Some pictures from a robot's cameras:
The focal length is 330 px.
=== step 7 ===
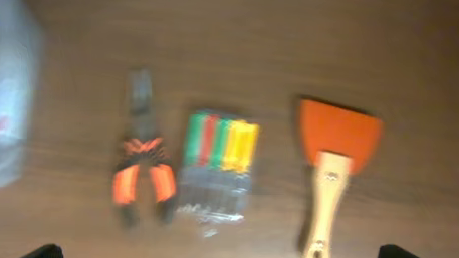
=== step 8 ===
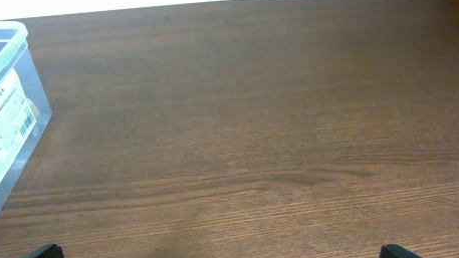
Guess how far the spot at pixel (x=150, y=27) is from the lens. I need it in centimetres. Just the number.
51.1
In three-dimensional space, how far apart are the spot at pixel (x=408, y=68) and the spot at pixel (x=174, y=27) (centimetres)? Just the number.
33.6
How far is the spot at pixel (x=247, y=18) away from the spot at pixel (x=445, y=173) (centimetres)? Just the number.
36.3
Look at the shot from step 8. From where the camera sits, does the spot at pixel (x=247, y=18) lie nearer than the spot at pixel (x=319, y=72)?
No
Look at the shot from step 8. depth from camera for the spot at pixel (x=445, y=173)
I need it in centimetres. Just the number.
30.0
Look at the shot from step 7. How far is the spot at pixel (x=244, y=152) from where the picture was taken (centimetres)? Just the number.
35.4
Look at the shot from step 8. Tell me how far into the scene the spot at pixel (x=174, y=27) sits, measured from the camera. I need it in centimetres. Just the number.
51.1
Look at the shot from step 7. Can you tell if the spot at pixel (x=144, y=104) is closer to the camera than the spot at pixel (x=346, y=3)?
Yes
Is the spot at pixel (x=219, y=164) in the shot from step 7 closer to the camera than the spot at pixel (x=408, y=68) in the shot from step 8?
Yes
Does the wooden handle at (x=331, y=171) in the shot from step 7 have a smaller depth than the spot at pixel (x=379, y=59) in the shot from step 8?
Yes
